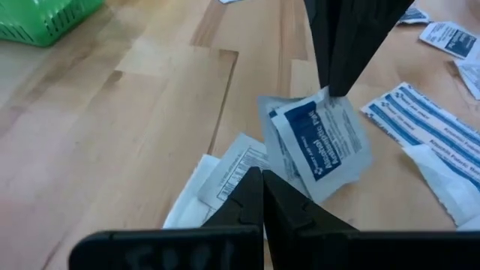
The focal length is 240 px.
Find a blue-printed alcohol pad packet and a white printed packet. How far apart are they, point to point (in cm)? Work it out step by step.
Blue-printed alcohol pad packet: pixel (316, 122), depth ≈ 12.1 cm
White printed packet: pixel (444, 34), depth ≈ 23.4 cm
Gap in the image plane ≈ 18.5 cm
Depth gap = 23.4 - 12.1 = 11.3 cm
Straight-line distance = sqrt(gap in the image plane^2 + depth gap^2) = sqrt(18.5^2 + 11.3^2) = 21.7 cm
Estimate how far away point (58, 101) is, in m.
0.158
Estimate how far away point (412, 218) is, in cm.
12.3
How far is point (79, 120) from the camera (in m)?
0.150
